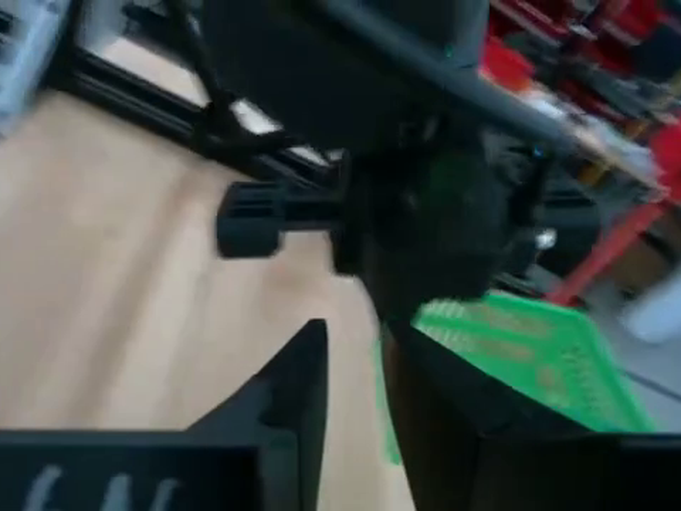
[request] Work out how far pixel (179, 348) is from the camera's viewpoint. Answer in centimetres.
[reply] about 36.3 centimetres
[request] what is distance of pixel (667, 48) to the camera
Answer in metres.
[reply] about 3.097 metres
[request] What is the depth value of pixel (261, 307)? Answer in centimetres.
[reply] about 43.7 centimetres
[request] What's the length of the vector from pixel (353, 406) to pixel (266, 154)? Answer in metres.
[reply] about 0.328 metres
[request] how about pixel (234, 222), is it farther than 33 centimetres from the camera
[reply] no
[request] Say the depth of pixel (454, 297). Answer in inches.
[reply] about 6.4 inches
